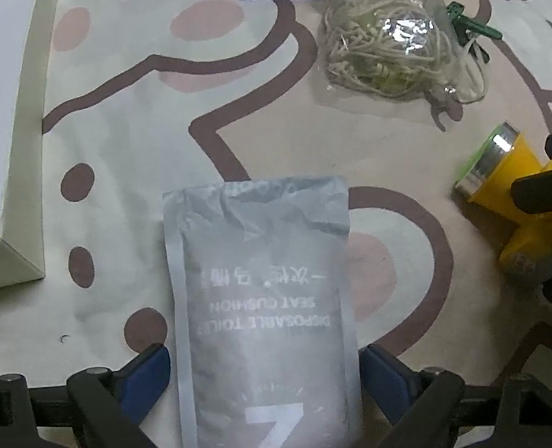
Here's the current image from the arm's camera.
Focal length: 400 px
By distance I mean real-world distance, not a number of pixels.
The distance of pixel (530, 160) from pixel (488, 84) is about 8.1 cm.
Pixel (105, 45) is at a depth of 19.3 cm.
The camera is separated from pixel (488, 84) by 20.3 cm.
